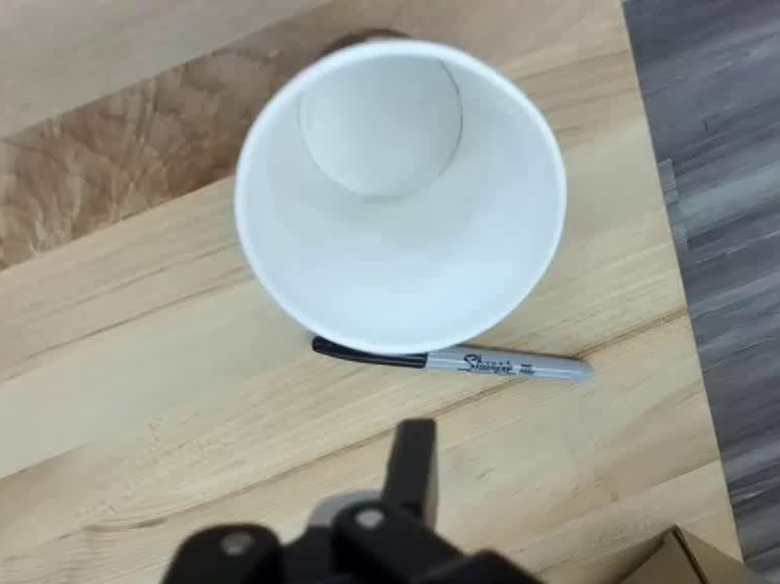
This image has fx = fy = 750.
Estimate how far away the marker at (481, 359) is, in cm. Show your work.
True span ≈ 13.6 cm
Opposite edges: (311, 346), (592, 369)
Span in pixels = √((592 - 311)² + (369 - 346)²) = 282 px
Depth = focal length · true span / span in pixels = 750 · 13.6 / 282 = 36.2 cm
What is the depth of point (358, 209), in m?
0.289
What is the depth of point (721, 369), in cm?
156.8
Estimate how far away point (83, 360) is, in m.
0.320
